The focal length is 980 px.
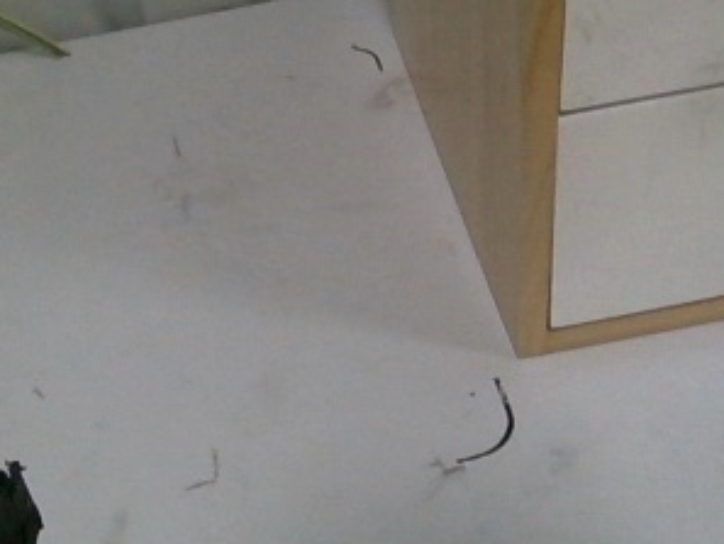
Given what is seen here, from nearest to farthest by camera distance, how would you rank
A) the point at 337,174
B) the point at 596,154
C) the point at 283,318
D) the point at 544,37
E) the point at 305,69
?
the point at 544,37
the point at 596,154
the point at 283,318
the point at 337,174
the point at 305,69

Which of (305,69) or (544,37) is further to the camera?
(305,69)

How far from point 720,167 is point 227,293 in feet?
0.685

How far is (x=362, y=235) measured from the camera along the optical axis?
450mm

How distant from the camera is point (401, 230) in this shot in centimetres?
45.1

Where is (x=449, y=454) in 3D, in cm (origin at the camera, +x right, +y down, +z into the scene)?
(3.1, 6.6, 35.8)

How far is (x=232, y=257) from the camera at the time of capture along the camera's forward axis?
447mm

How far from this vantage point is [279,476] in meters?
0.356

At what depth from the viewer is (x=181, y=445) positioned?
37.1cm

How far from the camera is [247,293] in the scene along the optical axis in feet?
1.405

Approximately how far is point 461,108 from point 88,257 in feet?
0.621

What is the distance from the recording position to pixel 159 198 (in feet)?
1.588

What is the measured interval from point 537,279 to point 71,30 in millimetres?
365

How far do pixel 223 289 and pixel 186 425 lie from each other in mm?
76

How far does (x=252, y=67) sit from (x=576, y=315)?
0.281 m

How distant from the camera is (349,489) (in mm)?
351

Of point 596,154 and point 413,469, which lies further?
point 413,469

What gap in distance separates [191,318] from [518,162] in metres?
0.169

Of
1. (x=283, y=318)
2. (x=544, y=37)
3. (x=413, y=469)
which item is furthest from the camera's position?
(x=283, y=318)

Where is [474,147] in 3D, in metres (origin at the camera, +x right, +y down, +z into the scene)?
(0.044, -0.049, 0.389)

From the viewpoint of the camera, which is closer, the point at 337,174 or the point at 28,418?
the point at 28,418

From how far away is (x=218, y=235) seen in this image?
1.507 ft

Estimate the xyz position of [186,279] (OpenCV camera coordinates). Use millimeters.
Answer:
(-80, 3, 439)
